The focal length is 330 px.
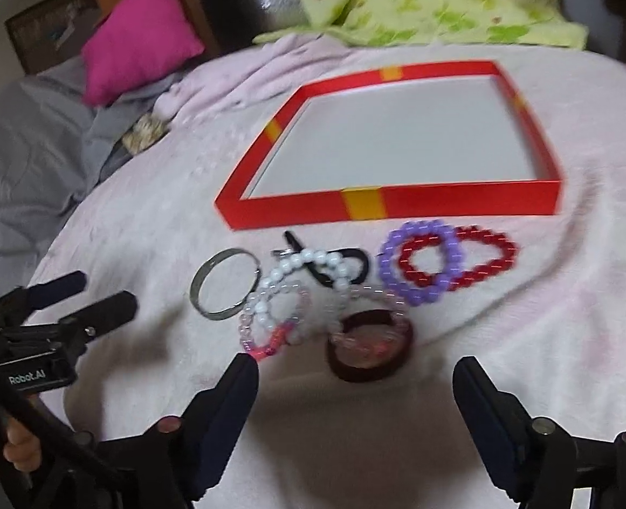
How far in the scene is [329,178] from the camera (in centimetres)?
27.2

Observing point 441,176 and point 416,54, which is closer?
point 441,176

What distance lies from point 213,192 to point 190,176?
8.3 cm

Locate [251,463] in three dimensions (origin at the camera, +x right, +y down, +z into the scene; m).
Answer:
(-0.035, 0.108, 0.147)

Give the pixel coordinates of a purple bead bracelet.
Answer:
[423, 267]

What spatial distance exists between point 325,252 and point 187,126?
560 mm

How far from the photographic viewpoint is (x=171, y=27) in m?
0.688

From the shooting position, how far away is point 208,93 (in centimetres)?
63.1

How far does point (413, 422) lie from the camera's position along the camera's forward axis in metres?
0.133

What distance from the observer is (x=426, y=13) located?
0.604m

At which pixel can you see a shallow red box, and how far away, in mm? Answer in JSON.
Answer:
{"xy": [454, 204], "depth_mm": 193}

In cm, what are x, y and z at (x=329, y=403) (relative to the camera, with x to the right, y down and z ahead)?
(0.7, 7.4, 15.3)

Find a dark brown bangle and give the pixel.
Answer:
(372, 345)

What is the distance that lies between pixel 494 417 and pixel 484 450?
12 mm

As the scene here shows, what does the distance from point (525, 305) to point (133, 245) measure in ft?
1.216

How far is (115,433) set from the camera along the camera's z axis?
186 millimetres

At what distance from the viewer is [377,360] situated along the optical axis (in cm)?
15.8

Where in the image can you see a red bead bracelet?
(476, 257)

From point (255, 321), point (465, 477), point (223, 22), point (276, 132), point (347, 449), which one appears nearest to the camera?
point (465, 477)

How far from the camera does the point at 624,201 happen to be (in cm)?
16.4

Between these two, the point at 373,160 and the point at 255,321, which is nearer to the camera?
the point at 255,321

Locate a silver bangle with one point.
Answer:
(222, 290)
